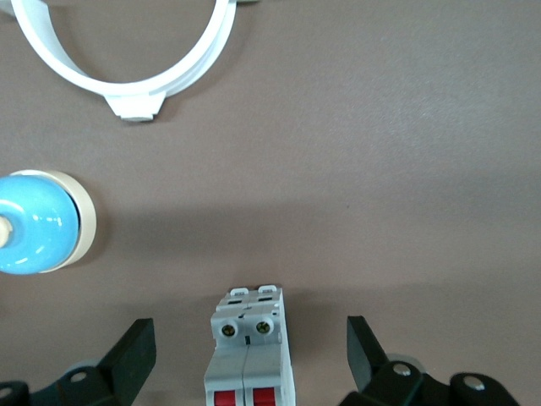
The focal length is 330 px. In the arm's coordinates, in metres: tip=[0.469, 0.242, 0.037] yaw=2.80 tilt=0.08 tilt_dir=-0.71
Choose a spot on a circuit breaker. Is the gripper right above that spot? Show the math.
Circuit breaker: at (249, 359)
Spot straight below the gripper: (251, 323)
Offset right in the image ≈ 0.001 m
Offset up in the image ≈ -0.012 m
Image right, in the arm's axes = (cos(yaw), sin(yaw)) = (cos(2.80), sin(2.80)) = (-0.942, 0.335)
Image up, in the arm's axes = (-sin(yaw), cos(yaw)) = (-0.335, -0.942)
Move = offset right × image right + offset up × image up = 0.001 × (-0.942, 0.335) + (-0.012) × (-0.335, -0.942) = (0.003, 0.012) m
Target = tip + move = (0.469, 0.242) + (0.003, 0.012) = (0.472, 0.254) m
Distance to move = √(0.003² + 0.012²) = 0.012 m
Lined up (within 0.02 m)? 0.012 < 0.02, so yes
